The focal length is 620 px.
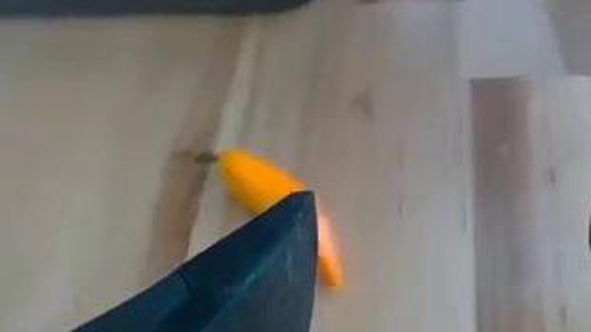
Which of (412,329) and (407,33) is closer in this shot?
(412,329)

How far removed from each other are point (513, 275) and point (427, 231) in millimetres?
28

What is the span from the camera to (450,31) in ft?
0.74

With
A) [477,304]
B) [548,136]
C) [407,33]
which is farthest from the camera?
[407,33]

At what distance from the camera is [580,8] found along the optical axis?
217mm

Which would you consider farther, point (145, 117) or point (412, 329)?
point (145, 117)

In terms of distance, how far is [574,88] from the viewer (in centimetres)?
19.9

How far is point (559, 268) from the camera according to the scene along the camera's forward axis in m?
0.17

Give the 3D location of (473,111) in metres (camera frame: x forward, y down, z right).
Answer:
(0.204, -0.018, 0.061)

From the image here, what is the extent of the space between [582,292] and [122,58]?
0.620 feet

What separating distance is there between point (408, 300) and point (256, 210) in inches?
2.14

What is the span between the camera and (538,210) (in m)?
0.18

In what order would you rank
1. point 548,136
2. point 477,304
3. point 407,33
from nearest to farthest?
1. point 477,304
2. point 548,136
3. point 407,33

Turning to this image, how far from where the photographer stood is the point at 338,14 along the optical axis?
9.59 inches

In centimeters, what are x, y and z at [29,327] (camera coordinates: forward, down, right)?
(20.0, 4.6, -7.5)

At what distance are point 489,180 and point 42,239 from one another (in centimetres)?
14.3

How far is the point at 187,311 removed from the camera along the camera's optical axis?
0.07 meters

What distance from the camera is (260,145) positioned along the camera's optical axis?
8.54 inches

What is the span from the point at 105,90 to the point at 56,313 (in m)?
0.09

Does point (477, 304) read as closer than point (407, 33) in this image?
Yes

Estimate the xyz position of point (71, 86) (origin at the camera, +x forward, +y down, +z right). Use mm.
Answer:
(253, -31, -83)

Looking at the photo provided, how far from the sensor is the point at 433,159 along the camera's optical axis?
0.20 meters

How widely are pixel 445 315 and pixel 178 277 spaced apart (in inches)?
4.45
